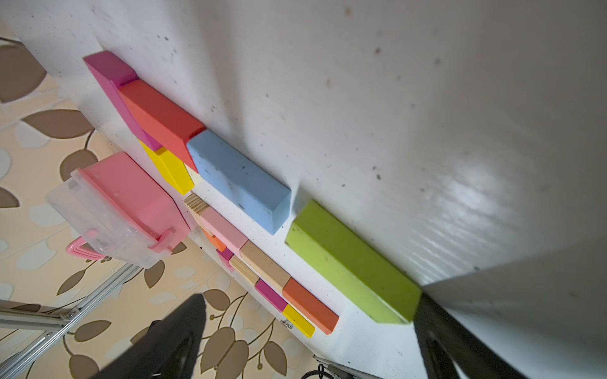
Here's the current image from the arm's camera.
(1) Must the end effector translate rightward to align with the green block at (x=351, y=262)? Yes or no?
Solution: Yes.
